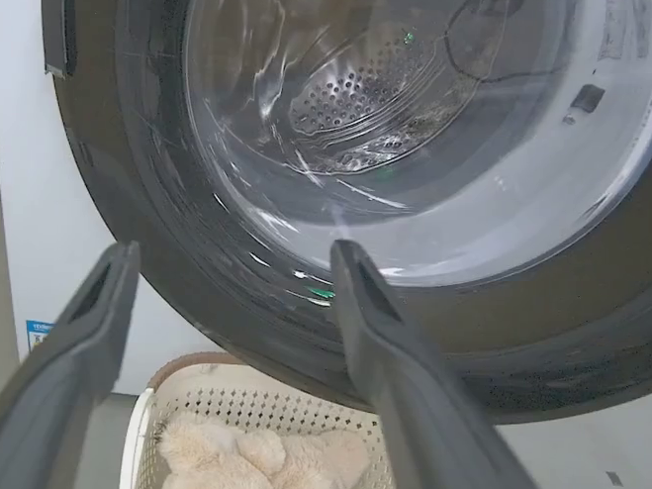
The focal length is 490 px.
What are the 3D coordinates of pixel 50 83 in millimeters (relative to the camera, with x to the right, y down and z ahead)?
(-223, -131, 361)

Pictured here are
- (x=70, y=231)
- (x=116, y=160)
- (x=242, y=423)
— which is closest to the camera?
(x=116, y=160)

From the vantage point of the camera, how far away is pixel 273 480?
0.485 meters

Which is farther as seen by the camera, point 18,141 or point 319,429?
point 319,429

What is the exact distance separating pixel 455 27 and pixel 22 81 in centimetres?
37.2

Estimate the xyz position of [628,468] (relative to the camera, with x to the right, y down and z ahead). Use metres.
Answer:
(0.451, 0.337, 0.800)

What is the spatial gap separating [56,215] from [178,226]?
12.7cm

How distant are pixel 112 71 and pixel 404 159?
294 mm

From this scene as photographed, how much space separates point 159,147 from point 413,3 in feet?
0.818

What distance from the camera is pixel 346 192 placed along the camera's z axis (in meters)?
0.510

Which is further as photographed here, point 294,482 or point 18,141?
point 294,482

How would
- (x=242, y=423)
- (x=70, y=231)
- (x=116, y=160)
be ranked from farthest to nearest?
(x=242, y=423)
(x=70, y=231)
(x=116, y=160)

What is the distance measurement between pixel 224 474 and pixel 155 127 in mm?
320

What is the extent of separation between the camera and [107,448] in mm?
575

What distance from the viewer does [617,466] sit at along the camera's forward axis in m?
0.797

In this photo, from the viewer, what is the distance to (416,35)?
1.445ft

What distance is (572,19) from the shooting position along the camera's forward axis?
421 millimetres

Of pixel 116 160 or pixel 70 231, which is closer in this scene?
pixel 116 160

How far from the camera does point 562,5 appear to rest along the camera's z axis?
0.414m

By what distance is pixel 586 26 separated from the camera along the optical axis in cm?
42.4

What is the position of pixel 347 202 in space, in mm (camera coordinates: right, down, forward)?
(21, -43, 508)

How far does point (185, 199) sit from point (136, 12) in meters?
0.159

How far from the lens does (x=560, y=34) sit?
0.427 metres
